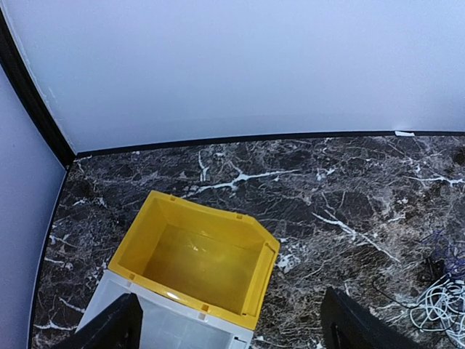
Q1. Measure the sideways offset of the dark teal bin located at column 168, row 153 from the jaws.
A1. I can't spot any dark teal bin.

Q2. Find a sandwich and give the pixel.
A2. I don't see the sandwich anywhere in the frame.

Q3. Where in the image can you see the back yellow bin?
A3. column 196, row 260

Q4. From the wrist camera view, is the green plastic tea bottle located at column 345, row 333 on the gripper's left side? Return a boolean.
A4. There isn't a green plastic tea bottle in this view.

